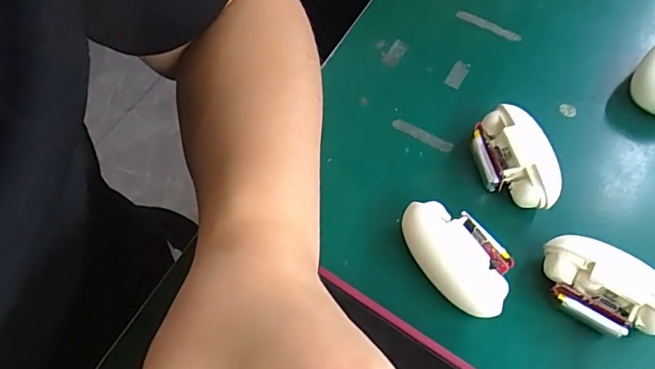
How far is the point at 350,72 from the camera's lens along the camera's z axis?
32.5 centimetres

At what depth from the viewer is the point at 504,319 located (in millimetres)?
254

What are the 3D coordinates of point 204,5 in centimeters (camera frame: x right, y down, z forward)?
(-6.8, -9.8, 26.9)

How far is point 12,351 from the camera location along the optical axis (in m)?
0.208

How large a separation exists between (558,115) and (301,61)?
17.4 cm

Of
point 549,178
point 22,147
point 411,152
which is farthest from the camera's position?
point 411,152

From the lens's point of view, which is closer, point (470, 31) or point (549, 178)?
point (549, 178)

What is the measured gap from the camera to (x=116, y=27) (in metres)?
0.262

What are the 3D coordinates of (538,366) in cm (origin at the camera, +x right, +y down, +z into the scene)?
(10.4, 9.0, 24.3)

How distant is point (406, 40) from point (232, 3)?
129 millimetres

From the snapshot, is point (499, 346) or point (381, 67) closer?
point (499, 346)

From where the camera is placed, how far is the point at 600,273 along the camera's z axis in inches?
9.33

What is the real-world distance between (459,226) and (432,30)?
0.160 meters

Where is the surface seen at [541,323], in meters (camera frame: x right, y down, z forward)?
(0.110, 0.072, 0.254)

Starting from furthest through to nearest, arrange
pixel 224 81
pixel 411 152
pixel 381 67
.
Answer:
pixel 381 67
pixel 411 152
pixel 224 81

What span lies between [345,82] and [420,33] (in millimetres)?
71

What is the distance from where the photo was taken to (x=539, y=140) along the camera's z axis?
0.267 m

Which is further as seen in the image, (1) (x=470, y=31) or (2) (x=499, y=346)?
(1) (x=470, y=31)

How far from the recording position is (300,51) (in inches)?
10.24

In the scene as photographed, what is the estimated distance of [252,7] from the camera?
273 millimetres

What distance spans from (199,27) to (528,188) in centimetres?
20.1

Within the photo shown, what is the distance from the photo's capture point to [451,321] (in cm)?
25.5
